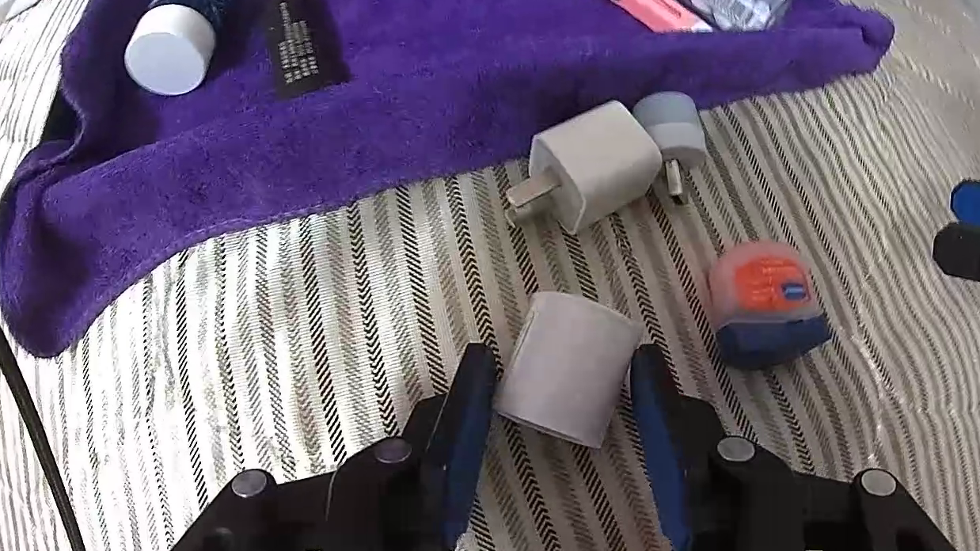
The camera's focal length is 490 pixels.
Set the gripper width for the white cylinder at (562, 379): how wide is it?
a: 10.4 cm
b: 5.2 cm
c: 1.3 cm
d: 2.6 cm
d
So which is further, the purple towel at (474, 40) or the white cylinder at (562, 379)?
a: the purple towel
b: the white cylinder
a
